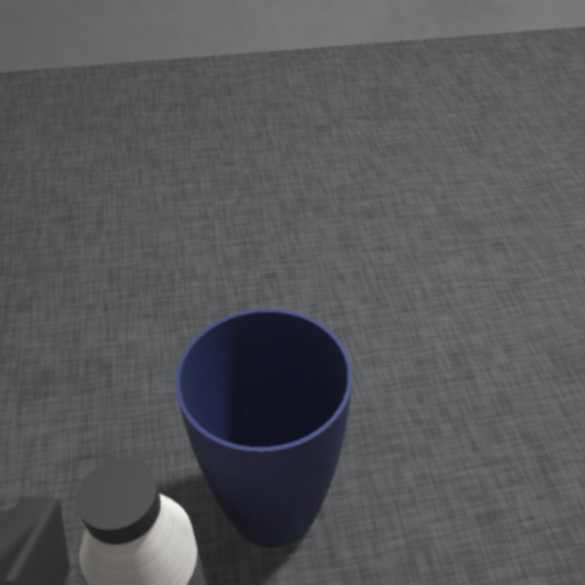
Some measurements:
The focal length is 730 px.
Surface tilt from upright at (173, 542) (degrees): 20
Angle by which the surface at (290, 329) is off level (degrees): 89
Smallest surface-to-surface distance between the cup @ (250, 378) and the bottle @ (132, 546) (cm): 2.3
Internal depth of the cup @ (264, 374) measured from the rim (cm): 12.7
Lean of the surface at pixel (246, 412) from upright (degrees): 8
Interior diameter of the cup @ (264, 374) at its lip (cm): 7.9
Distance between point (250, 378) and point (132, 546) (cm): 13.4
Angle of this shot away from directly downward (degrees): 43
